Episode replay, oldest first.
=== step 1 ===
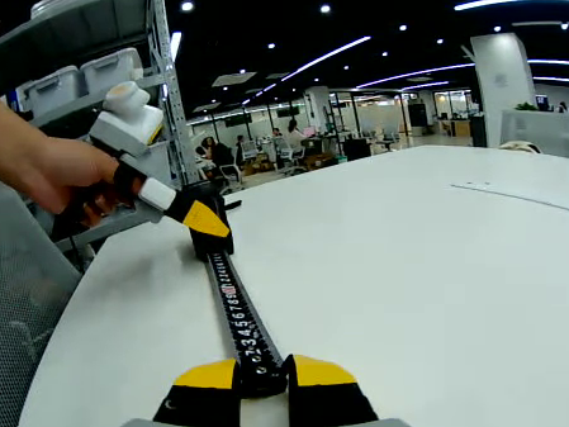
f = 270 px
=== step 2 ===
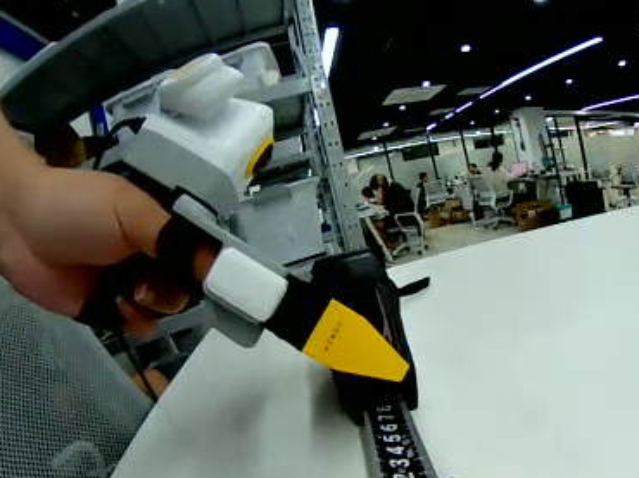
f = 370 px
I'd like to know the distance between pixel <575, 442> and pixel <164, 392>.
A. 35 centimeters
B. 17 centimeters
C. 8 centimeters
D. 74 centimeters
A
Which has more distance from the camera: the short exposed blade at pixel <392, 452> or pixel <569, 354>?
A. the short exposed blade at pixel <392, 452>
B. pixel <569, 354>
B
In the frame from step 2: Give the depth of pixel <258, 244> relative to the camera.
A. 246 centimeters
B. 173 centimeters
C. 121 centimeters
C
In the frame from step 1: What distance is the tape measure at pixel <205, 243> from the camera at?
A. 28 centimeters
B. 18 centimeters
A
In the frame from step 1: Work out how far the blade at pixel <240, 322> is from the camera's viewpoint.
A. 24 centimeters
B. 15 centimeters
B
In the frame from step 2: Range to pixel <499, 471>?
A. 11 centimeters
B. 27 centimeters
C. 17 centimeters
A
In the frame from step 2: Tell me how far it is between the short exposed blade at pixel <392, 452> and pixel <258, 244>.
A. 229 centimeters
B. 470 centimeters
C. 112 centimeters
C
